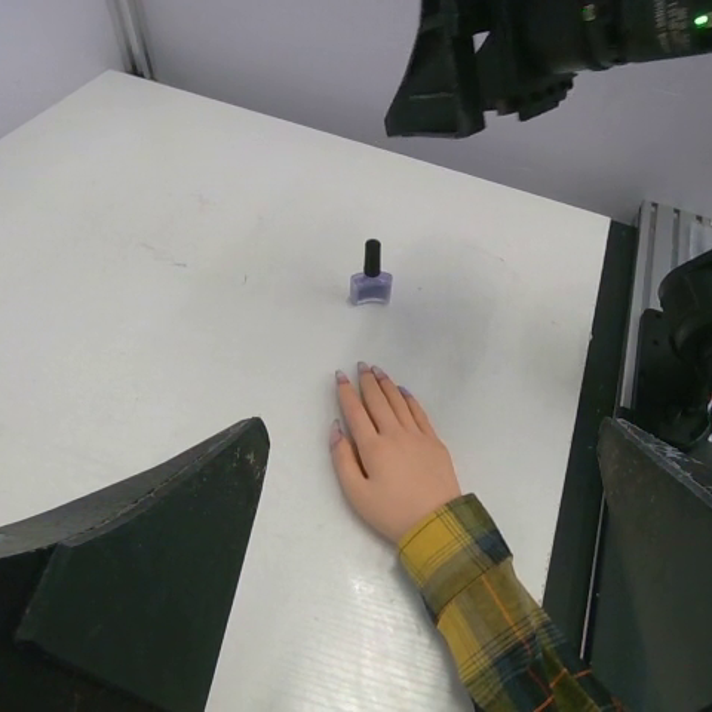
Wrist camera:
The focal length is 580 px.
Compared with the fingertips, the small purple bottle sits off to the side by six centimetres to the left.
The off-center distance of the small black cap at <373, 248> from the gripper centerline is six centimetres to the left.
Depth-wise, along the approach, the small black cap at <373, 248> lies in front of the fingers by thirty-four centimetres.
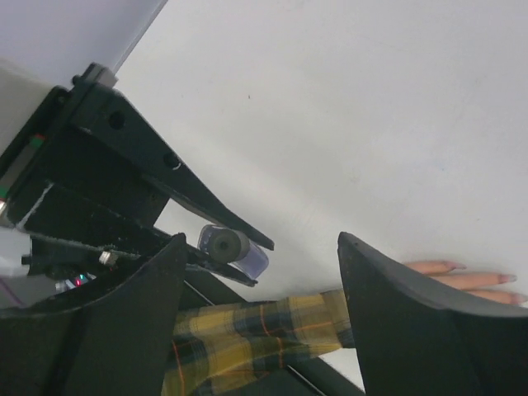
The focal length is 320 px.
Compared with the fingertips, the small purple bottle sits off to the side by two centimetres to the left.
